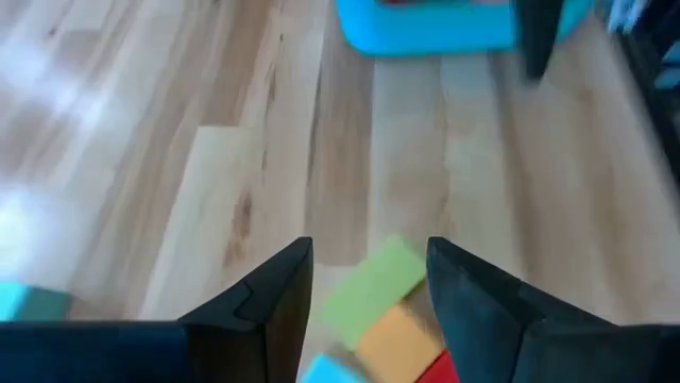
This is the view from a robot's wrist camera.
| pixel <364, 67> range from camera (cm) | 26.9 |
| the orange block seen at <398, 340>–the green block seen at <372, 286> distance (cm) | 3.4 |
| straight-line distance pixel <658, 240> to pixel <67, 129> (cm) | 40.8 |
| camera-to-orange block seen at <398, 340> distance (cm) | 15.5 |
